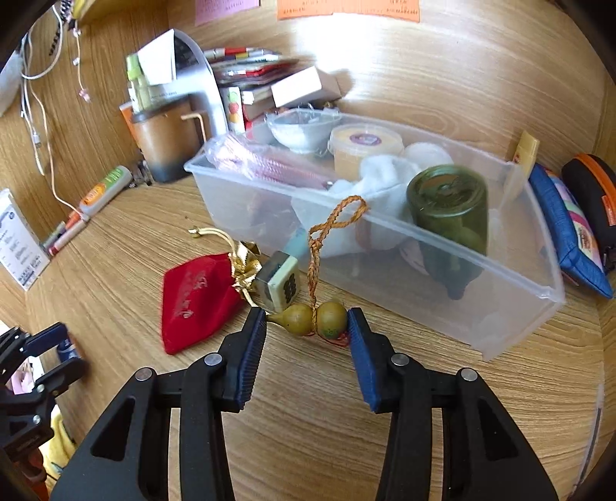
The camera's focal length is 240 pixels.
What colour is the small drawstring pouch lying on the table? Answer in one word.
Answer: Red
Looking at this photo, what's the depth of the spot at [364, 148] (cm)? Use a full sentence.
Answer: From the lens, the spot at [364, 148] is about 17.8 centimeters away.
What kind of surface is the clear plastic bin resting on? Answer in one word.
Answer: Table
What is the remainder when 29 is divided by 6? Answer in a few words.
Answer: The remainder is 5
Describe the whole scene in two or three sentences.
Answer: A black gripper holds a small olive-coloured charm with an orange-brown braided cord above a wooden table. Behind it is a clear plastic bin holding a green container, white cloth-like material and other items. A small drawstring pouch, pens, papers and cases are spread around the table.
